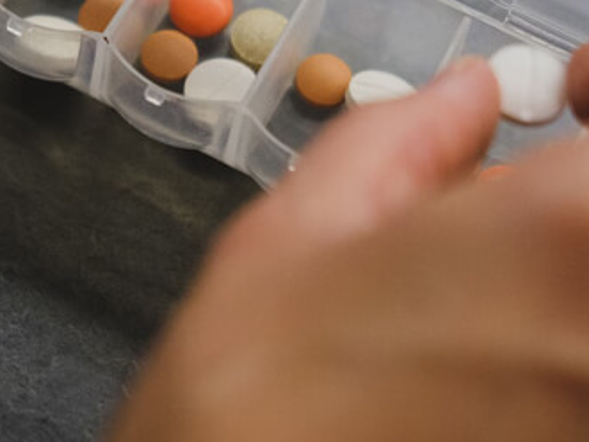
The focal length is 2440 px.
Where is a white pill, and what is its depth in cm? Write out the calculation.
Pixel: (529, 82)
Edges: (509, 45), (550, 120)
Size in the image = sqrt((550 - 509)^2 + (120 - 45)^2) = 85 px
True size ≈ 1.1 cm
Depth = focal length * true size / size in the image = 2440 * 1.1 / 85 = 31.6 cm
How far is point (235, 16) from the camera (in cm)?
32.3
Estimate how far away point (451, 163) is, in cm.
19.1
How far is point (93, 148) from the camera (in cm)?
31.3
